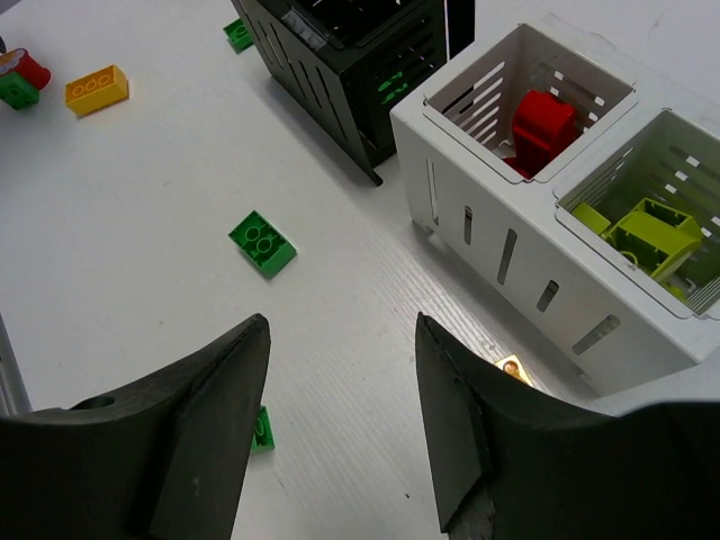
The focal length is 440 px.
(1) Starting your eye at the yellow brick at x=101, y=89 in the image and moving it to the green lego at x=261, y=242, does your gaze move right or left?
Solution: right
(2) If this image were projected onto a thin translucent screen, which side of the yellow brick at x=101, y=89 would the green lego at x=261, y=242 seem to be on, left or right, to someone standing behind the screen?
Solution: left
